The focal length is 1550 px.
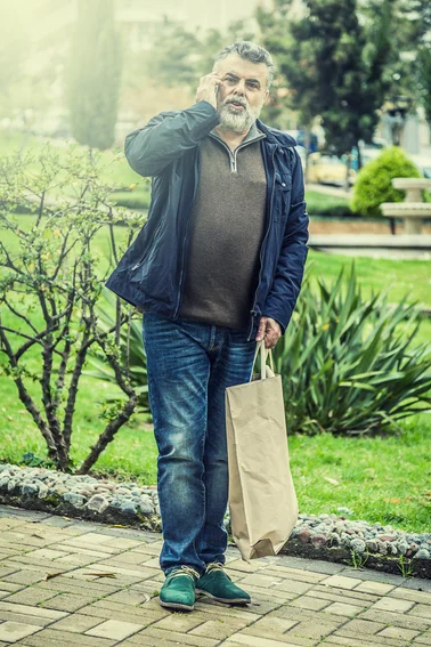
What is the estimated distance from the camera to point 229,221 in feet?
17.5

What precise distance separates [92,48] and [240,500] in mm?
36492

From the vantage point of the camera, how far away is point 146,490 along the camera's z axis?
288 inches

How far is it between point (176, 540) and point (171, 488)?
20 cm

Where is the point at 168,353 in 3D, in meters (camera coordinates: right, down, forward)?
(-0.16, 0.10, 5.41)

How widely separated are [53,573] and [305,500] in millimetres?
2417

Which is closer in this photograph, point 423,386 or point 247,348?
point 247,348

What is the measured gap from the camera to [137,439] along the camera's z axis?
33.8 feet

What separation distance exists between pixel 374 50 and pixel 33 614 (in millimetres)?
38190

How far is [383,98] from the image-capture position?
43.9 m

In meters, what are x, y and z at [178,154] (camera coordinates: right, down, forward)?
(-0.13, -0.57, 5.27)

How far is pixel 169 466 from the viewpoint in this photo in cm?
542

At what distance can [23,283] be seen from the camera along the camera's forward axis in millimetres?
7604

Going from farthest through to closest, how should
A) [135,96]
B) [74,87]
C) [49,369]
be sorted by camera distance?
[135,96] > [74,87] > [49,369]

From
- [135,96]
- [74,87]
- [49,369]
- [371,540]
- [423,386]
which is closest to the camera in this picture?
[371,540]

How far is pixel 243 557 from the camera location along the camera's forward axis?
536cm

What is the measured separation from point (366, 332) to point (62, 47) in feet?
162

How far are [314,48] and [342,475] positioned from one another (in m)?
34.5

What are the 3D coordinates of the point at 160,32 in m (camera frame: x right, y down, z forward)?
(-2.22, -11.70, 62.43)

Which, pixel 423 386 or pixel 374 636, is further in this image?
pixel 423 386

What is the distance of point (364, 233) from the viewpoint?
31.7 metres

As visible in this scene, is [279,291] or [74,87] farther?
[74,87]

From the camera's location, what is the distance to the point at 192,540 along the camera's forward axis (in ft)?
17.9
